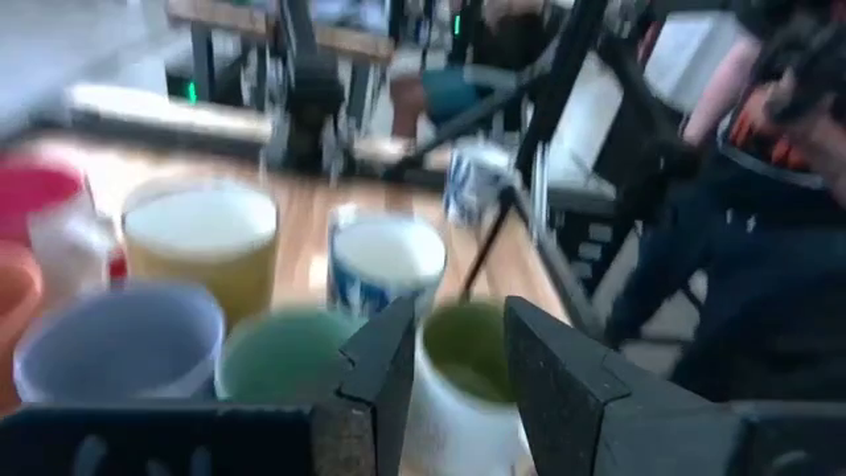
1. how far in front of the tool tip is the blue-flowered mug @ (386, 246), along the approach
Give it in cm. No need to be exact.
20 cm ahead.
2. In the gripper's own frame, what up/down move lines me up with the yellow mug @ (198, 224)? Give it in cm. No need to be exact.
Move 3 cm down.
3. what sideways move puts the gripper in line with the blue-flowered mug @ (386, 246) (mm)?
40 mm left, more or less.
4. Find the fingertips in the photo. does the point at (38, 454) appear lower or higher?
The point at (38, 454) is lower in the photo.
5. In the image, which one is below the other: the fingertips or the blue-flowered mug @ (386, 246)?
The fingertips appear below the blue-flowered mug @ (386, 246) in the image.
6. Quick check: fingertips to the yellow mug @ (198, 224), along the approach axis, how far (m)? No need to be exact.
0.18 m.
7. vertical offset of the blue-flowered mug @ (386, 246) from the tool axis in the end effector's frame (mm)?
It's 55 mm down in the gripper's frame.
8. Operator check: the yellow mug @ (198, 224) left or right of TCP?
Easy: left.
